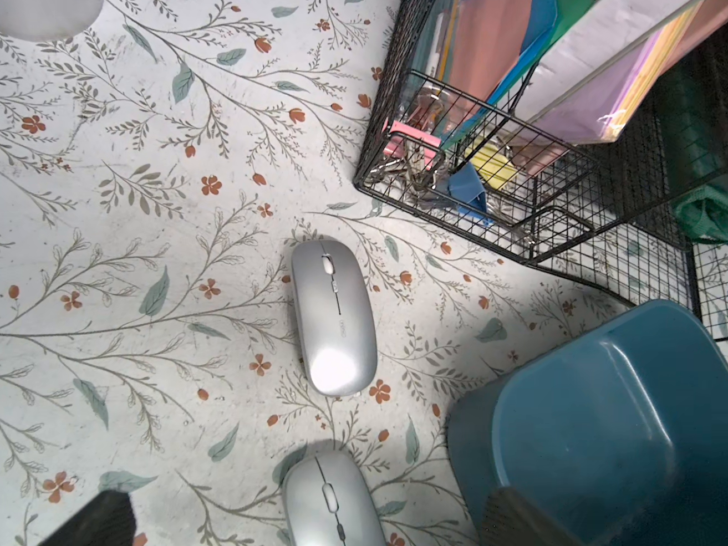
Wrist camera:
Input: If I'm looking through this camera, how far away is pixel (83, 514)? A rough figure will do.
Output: 7 cm.
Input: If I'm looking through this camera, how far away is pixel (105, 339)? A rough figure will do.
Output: 21 cm.
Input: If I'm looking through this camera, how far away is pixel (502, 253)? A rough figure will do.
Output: 38 cm.
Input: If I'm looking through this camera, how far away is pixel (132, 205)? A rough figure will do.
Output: 25 cm.
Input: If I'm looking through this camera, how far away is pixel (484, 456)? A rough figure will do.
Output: 25 cm.
